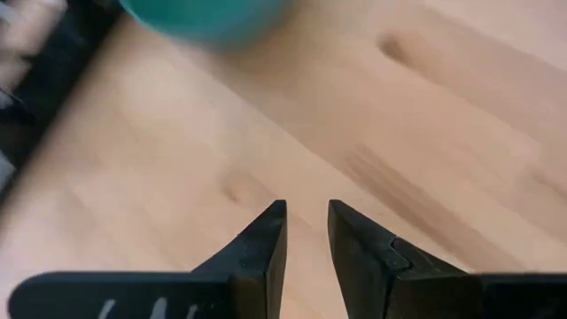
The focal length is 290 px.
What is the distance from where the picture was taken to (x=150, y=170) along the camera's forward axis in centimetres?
27.9

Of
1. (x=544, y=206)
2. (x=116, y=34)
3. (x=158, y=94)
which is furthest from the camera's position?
(x=116, y=34)

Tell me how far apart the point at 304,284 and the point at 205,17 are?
250 mm

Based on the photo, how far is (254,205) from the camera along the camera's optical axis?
0.792 ft

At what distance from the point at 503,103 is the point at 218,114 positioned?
221mm

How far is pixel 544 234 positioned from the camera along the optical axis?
0.178m

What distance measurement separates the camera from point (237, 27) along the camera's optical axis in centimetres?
20.4

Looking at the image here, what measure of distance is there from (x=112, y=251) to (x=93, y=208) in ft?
0.166

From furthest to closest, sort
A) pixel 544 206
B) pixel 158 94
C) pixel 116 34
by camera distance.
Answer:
pixel 116 34
pixel 158 94
pixel 544 206

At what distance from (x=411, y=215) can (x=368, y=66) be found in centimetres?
11.8

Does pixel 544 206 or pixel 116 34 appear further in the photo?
pixel 116 34

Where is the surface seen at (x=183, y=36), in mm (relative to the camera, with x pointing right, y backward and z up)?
(-73, -205, 90)

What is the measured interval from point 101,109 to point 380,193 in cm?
29.7

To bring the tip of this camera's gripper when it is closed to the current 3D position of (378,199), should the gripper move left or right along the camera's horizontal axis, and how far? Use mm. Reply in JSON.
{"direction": "right", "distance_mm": 58}

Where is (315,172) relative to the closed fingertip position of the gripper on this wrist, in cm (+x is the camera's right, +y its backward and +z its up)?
(1.4, -11.9, 1.1)

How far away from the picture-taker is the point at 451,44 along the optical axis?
0.207 metres

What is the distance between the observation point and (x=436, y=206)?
0.199 metres

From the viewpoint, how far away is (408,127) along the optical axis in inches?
8.28

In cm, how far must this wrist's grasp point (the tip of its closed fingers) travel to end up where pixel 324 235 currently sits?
11.9

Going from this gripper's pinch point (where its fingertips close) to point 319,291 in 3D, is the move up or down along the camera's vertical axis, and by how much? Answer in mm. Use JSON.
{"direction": "down", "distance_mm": 79}

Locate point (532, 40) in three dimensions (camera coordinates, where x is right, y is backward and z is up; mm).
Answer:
(166, -191, 82)

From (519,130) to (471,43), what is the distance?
6.9cm

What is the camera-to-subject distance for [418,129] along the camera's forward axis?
0.208 m

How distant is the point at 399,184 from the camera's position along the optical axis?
0.683 ft

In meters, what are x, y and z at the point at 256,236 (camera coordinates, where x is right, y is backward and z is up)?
(-0.007, -0.072, -0.019)

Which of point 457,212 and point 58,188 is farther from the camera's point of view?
point 58,188

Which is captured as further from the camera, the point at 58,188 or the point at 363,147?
the point at 58,188
